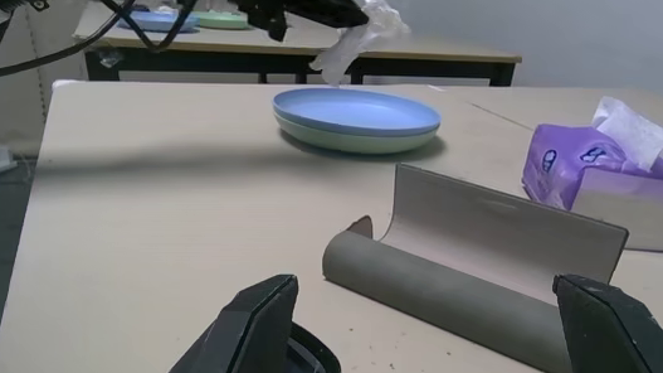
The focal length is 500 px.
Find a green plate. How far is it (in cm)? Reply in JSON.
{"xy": [356, 140], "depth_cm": 48.3}
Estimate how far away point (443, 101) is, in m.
0.793
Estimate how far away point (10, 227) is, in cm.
171.5
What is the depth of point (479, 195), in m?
0.317
